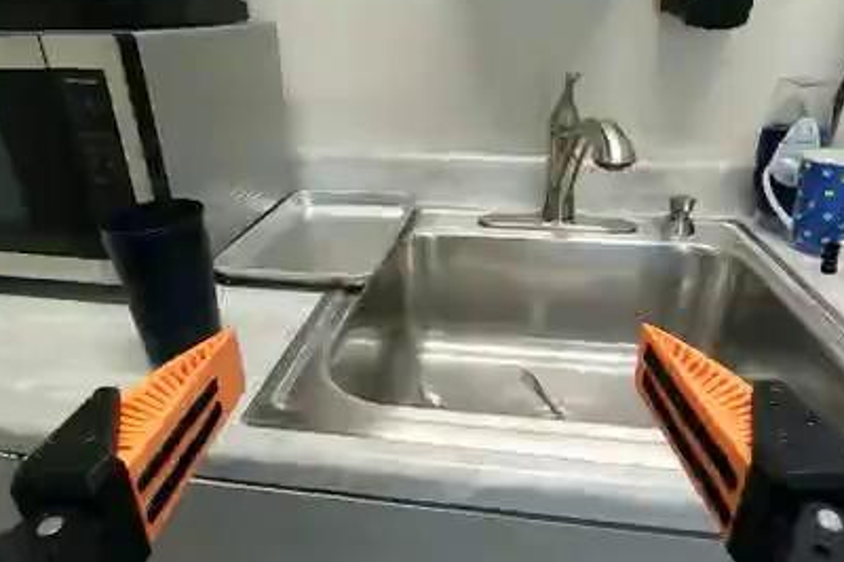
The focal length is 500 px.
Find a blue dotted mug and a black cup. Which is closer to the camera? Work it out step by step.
Blue dotted mug: pixel (834, 184), depth ≈ 68.6 cm
Black cup: pixel (155, 239), depth ≈ 42.9 cm
Compare the depths: 42.9 < 68.6
Closer: black cup
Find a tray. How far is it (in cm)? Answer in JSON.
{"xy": [323, 239], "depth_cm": 75.3}
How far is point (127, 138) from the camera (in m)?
0.527
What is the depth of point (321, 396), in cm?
48.2
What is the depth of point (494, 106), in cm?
88.0
